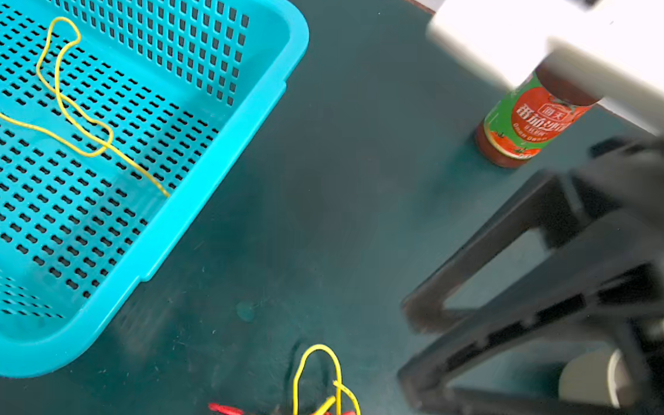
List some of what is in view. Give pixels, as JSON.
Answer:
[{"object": "yellow cable", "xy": [69, 109]}]

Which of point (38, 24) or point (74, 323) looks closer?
point (74, 323)

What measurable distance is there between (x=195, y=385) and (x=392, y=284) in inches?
6.31

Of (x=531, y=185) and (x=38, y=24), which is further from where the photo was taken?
(x=38, y=24)

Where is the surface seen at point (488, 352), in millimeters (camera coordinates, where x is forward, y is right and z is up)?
(124, 44, -39)

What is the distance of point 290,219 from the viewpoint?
0.317 metres

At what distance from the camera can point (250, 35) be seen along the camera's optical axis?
0.284 m

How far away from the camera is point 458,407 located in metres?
0.131

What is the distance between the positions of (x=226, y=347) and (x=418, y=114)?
27.1cm

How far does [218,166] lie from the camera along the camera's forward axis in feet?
0.666

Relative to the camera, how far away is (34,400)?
0.214m

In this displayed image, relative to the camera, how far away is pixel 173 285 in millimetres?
269

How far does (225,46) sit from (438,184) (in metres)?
0.212

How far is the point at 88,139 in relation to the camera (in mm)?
295

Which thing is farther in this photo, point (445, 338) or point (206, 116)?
point (206, 116)

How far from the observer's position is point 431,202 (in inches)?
14.22

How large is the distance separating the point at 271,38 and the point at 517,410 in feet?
0.803

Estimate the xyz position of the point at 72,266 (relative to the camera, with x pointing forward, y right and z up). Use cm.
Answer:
(25.1, -18.5, -3.9)
